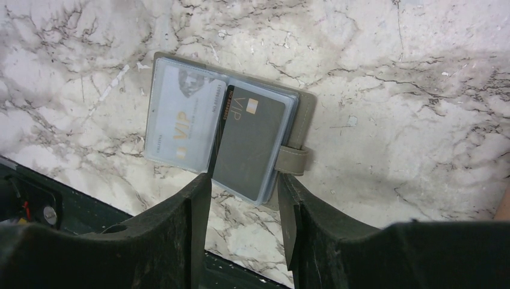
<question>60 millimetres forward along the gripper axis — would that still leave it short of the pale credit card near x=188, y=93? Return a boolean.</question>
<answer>True</answer>
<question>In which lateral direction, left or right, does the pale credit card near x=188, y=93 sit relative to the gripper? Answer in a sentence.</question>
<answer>For the pale credit card near x=188, y=93, it's left.</answer>
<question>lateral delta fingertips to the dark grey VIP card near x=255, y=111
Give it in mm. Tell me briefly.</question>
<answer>7 millimetres to the right or so.</answer>
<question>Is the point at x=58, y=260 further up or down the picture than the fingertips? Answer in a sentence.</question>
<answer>In the picture, the point at x=58, y=260 appears further down.</answer>
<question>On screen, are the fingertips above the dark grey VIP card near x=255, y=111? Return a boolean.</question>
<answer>False.</answer>
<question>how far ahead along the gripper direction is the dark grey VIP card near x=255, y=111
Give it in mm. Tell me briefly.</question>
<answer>About 72 millimetres along the axis.</answer>
